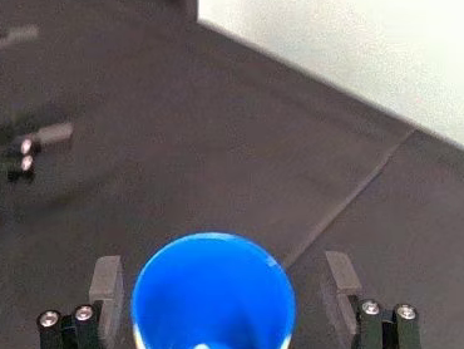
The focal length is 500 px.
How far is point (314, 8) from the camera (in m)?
0.80
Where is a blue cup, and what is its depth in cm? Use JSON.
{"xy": [212, 296], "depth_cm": 24.7}
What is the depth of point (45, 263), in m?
0.33
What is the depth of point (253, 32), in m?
0.93
